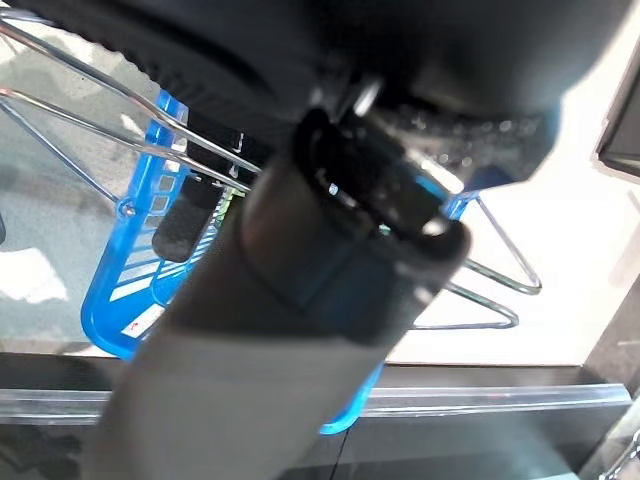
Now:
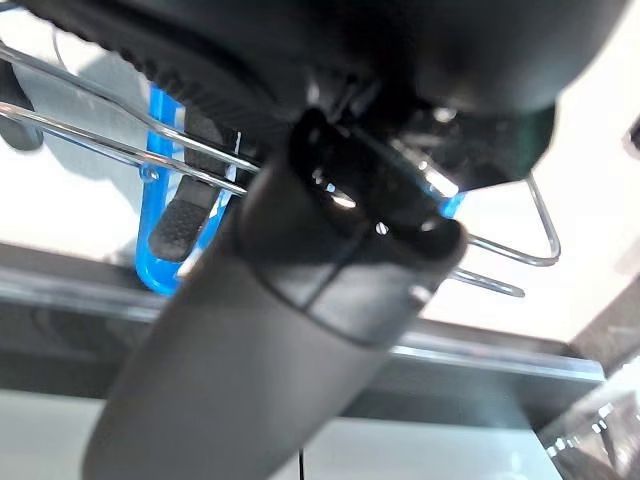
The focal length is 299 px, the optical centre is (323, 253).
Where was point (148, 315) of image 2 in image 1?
hidden
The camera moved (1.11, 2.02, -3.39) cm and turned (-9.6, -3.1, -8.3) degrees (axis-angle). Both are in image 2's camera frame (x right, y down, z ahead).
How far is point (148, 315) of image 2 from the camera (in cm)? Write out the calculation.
In image 1: hidden, so can't triangulate
Estimated depth ≈ 51.8 cm
